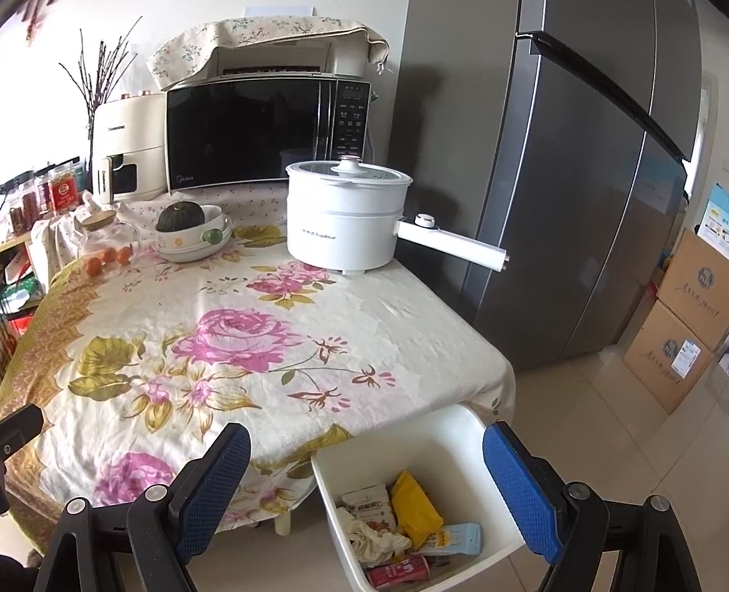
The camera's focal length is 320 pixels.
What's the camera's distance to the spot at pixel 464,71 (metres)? Roughly 0.554 metres from the viewpoint.
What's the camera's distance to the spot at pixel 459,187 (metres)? Roughly 0.643 metres from the viewpoint.
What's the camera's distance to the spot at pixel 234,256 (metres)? Roughly 0.612 metres from the viewpoint.
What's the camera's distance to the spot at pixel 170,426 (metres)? Roughly 0.275 metres from the viewpoint.
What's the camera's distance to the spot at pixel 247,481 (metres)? Roughly 0.278 metres from the viewpoint.
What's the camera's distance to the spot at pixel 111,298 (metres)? Roughly 0.452 metres from the viewpoint.
